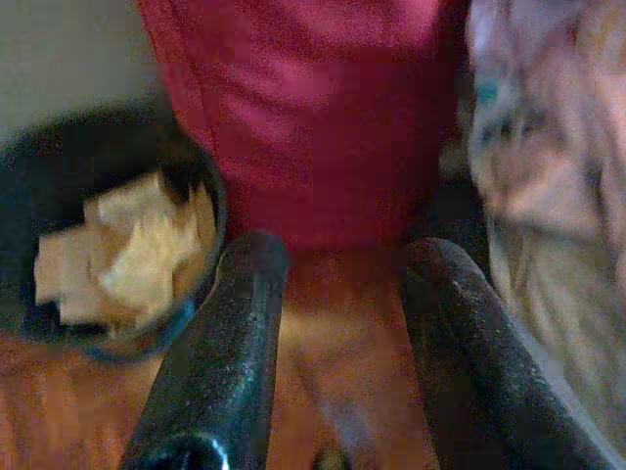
pixel (100, 304) vs pixel (517, 29) farther: pixel (100, 304)
camera depth of the dark round bin at (108, 245): 0.602 m
nearest to cam (pixel (50, 23)|pixel (77, 431)): pixel (50, 23)
more remote of pixel (248, 167) and pixel (427, 258): pixel (248, 167)
pixel (490, 241) depth: 0.511 m
